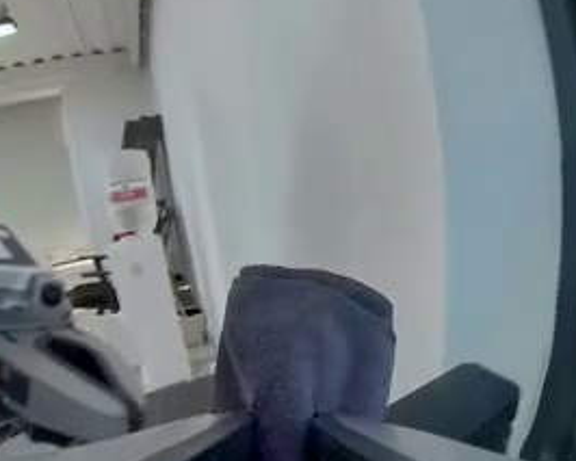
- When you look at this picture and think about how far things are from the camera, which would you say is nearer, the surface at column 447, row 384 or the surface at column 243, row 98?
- the surface at column 447, row 384
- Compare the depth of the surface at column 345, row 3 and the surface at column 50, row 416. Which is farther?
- the surface at column 345, row 3
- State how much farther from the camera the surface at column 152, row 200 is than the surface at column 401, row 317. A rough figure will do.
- 52 inches
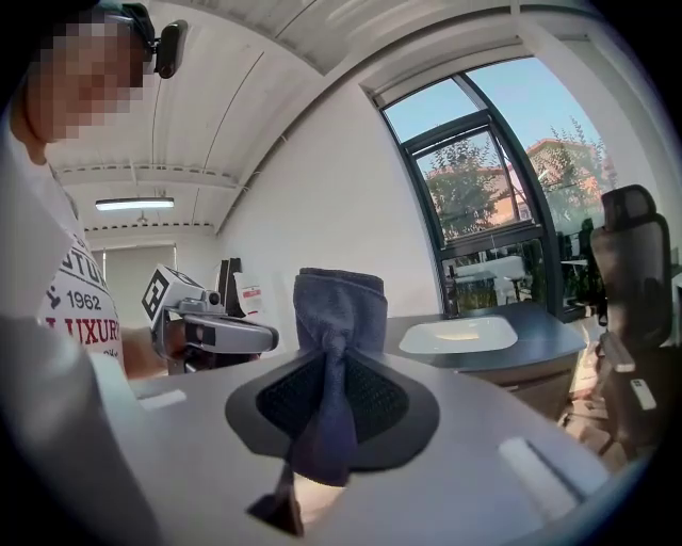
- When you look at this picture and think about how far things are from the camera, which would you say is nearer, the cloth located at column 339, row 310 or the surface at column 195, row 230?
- the cloth located at column 339, row 310
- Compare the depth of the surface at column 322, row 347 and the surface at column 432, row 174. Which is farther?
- the surface at column 432, row 174
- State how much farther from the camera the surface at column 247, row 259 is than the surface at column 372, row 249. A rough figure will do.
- 52 inches
